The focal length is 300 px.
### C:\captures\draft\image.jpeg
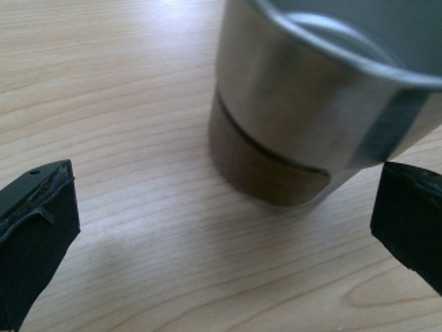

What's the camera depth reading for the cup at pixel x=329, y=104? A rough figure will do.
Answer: Roughly 7 centimeters from the viewpoint.
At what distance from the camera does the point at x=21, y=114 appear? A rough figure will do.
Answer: I'd say 14 centimeters.
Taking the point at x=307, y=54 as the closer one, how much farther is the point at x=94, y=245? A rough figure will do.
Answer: Something like 5 centimeters.
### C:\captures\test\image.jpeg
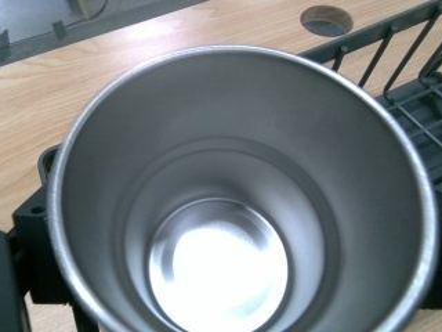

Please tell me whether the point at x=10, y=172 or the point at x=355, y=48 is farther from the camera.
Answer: The point at x=10, y=172 lies farther out.
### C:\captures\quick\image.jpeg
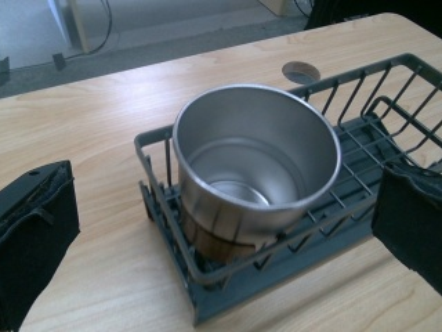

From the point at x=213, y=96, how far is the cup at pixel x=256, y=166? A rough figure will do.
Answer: Approximately 6 centimeters.
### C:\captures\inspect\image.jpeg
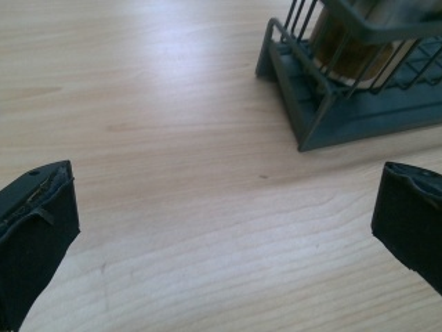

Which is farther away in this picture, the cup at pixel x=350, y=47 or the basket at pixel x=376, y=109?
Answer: The basket is further.
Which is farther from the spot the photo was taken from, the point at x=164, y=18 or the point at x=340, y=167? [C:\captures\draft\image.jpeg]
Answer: It's the point at x=164, y=18.
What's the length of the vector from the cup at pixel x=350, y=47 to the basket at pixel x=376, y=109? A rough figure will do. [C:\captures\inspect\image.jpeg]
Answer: Best guess: 7 centimeters.
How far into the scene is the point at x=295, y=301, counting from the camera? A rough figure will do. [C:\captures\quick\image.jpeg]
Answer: Approximately 23 centimeters.
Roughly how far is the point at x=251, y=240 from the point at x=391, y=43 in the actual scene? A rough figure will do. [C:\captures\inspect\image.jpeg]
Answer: Close to 15 centimeters.
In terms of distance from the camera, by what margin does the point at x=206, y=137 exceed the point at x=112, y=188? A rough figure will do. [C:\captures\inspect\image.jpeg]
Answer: The point at x=206, y=137 is farther by 4 centimeters.
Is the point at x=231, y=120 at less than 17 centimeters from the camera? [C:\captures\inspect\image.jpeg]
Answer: no
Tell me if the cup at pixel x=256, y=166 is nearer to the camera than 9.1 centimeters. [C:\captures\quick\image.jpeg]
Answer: no
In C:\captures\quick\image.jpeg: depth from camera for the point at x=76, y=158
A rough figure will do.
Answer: Somewhere near 28 centimeters.
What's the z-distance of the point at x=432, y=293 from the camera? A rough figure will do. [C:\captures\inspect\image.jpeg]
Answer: Approximately 20 centimeters.
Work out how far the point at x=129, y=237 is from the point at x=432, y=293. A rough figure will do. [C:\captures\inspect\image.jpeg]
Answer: 19 centimeters or so.
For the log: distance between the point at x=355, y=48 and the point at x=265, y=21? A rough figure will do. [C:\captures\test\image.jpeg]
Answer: roughly 19 centimeters
